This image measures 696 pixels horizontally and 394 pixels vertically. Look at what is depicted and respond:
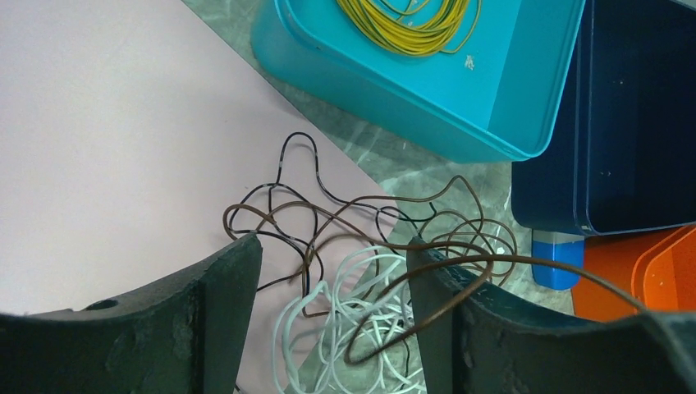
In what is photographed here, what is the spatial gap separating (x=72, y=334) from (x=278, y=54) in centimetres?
15.8

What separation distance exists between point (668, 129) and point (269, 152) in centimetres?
38.5

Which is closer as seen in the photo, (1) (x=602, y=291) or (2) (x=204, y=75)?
(2) (x=204, y=75)

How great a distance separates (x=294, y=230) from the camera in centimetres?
21.1

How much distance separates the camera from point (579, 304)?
1.082 ft

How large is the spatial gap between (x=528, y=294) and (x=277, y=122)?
0.256 meters

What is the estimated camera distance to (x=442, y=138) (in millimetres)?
222

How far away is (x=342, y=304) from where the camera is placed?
226 mm

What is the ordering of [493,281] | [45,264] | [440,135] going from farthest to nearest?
1. [493,281]
2. [440,135]
3. [45,264]

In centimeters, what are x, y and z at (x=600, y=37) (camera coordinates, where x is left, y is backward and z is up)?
(-24.0, -33.2, 15.3)

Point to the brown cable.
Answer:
[447, 259]

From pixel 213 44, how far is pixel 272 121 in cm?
5.0

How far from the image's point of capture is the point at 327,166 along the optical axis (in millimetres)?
218

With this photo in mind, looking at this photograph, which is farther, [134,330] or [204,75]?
[204,75]

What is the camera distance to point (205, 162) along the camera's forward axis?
0.188 meters

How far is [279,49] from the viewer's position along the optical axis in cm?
17.2

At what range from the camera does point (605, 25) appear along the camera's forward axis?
32.0 centimetres

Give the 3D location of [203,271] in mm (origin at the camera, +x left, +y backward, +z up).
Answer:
(40, -98, -20)
